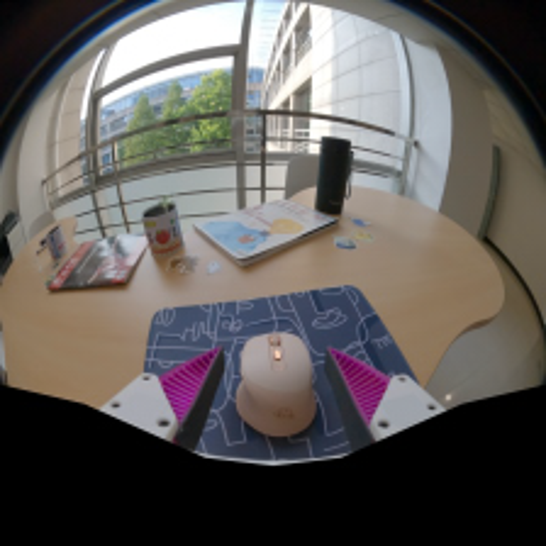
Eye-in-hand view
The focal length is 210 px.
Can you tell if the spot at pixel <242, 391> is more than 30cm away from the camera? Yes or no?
no

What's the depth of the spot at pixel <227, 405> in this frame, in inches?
6.8in

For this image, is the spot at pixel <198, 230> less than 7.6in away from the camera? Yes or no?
no

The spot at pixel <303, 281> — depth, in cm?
32.8cm

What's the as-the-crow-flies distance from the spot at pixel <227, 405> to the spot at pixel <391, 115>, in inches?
101.8in

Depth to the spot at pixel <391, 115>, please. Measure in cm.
150.8cm

